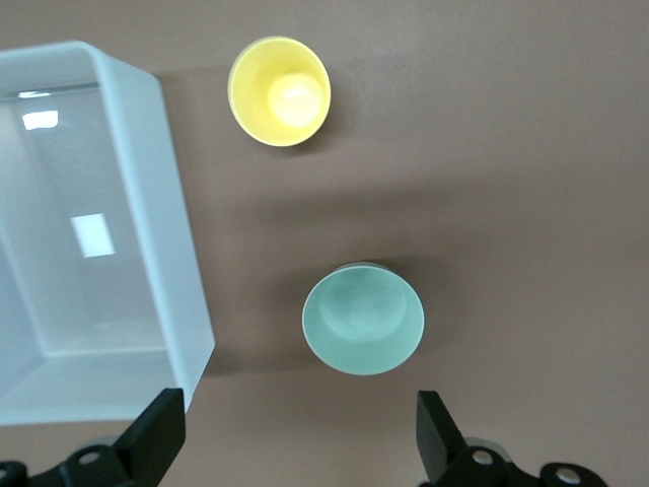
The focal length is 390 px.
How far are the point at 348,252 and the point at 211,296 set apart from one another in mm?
163

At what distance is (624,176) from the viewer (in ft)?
1.21

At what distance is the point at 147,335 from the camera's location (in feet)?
1.52

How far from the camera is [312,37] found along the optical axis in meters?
0.35

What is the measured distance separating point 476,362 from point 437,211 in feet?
0.60

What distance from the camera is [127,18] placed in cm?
35.9

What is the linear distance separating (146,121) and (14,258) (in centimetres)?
25.5

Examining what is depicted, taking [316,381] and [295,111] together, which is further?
[316,381]

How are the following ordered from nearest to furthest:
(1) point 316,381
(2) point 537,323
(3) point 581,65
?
(3) point 581,65, (2) point 537,323, (1) point 316,381

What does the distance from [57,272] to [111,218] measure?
99 millimetres

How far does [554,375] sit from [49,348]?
23.59 inches

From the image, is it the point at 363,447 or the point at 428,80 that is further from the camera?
the point at 363,447

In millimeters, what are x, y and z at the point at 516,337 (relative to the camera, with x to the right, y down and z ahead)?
(207, 98, 428)

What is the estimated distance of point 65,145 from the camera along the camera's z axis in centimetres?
39.9

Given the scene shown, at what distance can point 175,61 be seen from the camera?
36.8 cm

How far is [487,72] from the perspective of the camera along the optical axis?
13.82 inches

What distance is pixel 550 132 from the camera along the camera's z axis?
362 millimetres

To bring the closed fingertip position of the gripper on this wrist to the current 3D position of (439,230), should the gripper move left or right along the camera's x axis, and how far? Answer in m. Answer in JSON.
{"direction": "right", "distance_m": 0.124}

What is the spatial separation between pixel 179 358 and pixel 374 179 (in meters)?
0.25

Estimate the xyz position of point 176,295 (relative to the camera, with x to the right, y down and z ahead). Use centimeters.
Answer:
(-14.1, 4.5, 36.7)

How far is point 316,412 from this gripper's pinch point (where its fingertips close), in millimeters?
343

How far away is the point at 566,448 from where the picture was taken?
1.536ft

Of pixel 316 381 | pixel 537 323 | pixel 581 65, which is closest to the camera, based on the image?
pixel 581 65

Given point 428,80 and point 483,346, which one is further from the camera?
point 483,346

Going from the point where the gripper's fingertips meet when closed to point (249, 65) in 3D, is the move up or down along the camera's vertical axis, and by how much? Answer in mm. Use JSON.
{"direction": "up", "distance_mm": 205}

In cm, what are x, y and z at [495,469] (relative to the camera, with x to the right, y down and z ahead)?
(4.2, 5.6, 9.8)

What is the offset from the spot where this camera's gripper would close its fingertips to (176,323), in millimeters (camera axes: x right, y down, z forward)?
(-128, 7, 196)
